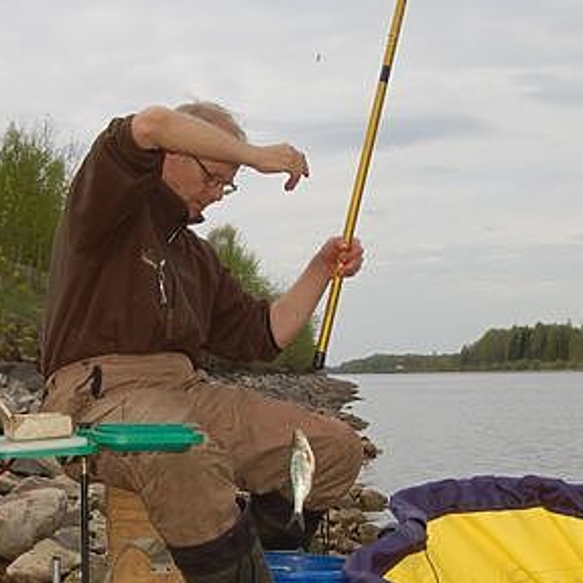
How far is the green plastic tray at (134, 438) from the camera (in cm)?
319.3
